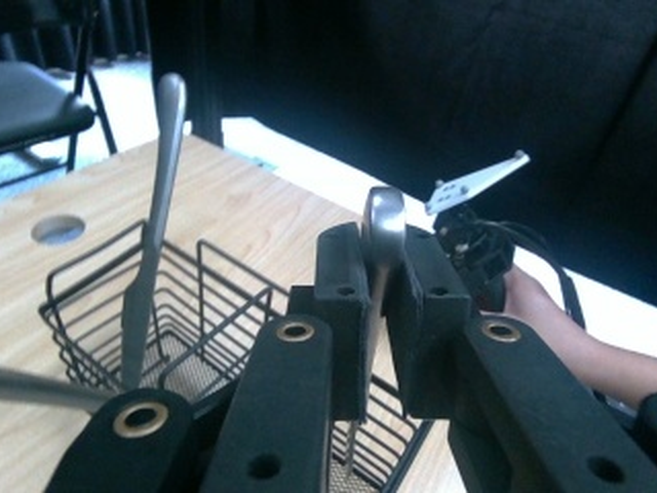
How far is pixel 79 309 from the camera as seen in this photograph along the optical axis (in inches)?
15.40

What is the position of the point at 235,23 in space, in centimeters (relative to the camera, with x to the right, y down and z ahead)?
(-29.8, -71.2, 142.0)

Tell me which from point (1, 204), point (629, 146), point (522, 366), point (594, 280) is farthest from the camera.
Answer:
point (594, 280)

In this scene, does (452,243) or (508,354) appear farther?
(452,243)

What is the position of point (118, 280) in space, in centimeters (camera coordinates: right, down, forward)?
(-19.9, 3.2, 42.2)

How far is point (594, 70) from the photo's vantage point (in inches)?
40.51

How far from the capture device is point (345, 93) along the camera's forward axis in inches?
55.78

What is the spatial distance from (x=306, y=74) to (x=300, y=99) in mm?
92

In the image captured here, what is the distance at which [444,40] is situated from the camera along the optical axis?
1.171m

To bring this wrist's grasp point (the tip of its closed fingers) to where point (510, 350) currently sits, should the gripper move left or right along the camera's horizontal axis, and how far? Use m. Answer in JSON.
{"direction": "right", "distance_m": 0.018}

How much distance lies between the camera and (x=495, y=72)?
1146mm

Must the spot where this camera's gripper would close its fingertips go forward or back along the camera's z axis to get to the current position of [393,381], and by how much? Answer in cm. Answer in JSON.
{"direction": "forward", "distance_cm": 26.4}

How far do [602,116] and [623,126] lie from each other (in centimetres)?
5.2

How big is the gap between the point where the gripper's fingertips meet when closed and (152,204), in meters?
0.205

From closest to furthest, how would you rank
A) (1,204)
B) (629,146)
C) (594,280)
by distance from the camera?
(1,204), (629,146), (594,280)

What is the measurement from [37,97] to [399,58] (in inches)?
36.20

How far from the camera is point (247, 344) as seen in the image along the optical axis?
0.387m

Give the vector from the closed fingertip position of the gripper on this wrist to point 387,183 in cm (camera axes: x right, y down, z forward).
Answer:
(18.8, -22.0, 140.1)

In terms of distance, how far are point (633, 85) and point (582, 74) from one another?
11.0cm

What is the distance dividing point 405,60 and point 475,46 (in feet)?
0.653

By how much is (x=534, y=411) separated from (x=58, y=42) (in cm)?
253.7

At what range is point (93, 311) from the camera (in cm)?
38.8

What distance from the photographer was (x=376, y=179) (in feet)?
5.008

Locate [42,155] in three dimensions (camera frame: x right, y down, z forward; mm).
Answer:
(-1002, -320, 1554)

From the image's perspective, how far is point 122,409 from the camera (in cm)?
5.7

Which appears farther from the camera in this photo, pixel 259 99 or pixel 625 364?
pixel 259 99

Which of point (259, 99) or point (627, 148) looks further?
point (259, 99)
